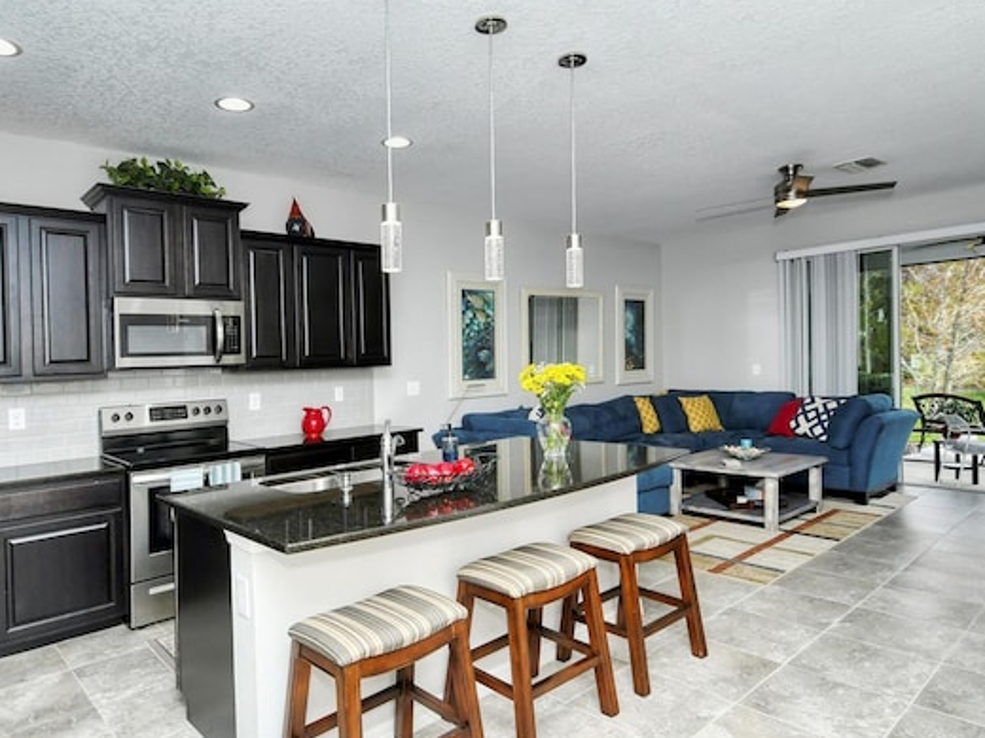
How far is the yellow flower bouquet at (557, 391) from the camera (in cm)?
306.1
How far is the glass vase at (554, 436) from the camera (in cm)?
306.8
